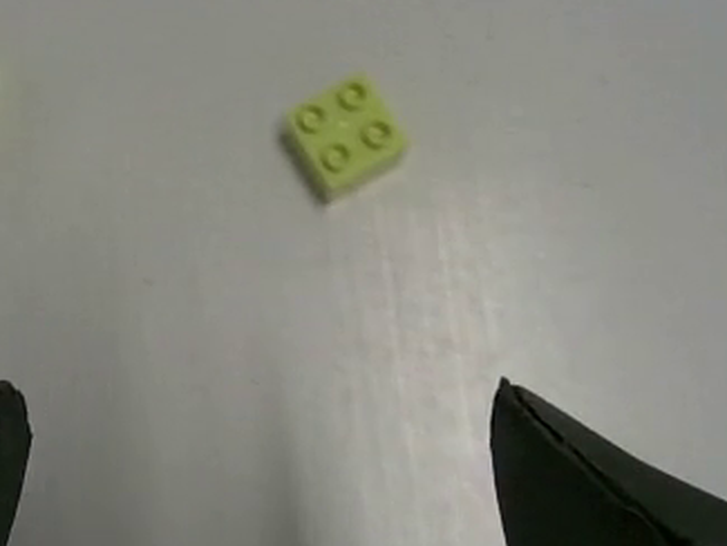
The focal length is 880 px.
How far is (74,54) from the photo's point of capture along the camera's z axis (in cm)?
31.8

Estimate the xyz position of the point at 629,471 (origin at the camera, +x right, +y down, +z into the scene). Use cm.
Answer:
(3.2, 2.4, 10.7)

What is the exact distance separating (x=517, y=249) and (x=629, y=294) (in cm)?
4.2

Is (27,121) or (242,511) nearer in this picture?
(242,511)

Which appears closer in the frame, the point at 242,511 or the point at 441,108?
the point at 242,511

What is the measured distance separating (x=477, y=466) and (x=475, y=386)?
0.03 metres

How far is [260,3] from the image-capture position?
32.8cm

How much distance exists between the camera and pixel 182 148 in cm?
31.3

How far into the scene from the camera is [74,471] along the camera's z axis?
287 mm

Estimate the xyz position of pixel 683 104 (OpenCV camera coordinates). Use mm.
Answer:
(116, -62, 332)

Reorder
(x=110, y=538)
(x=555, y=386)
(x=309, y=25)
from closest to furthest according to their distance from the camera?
(x=110, y=538), (x=555, y=386), (x=309, y=25)

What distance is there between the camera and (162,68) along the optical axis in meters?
0.32

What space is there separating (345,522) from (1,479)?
17.3cm

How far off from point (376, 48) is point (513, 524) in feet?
0.74

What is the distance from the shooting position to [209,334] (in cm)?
30.0

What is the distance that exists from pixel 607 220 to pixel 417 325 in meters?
0.08

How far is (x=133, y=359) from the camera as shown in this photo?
0.972 ft

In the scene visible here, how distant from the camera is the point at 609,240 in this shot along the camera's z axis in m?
0.32

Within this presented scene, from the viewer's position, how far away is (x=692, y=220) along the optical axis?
1.059ft

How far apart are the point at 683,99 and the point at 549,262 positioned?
3.19 inches

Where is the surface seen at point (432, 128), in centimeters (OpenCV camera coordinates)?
(2.5, -5.2, 32.2)

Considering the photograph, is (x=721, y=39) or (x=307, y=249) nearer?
(x=307, y=249)

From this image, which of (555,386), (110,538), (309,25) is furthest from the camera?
(309,25)
